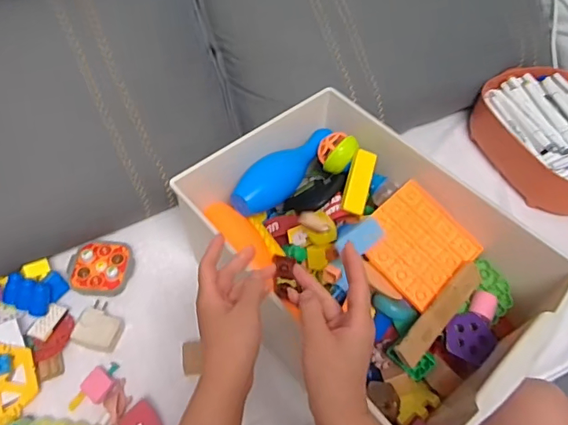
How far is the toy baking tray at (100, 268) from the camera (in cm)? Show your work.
Endpoints: (68, 268), (133, 268)
Real size ≈ 9.2 cm
Size in pixels = 133 − 68 = 65 px
Focal length ≈ 470 px
Depth = focal length × real size / size in pixels = 470 × 9.2 / 65 = 66.5 cm
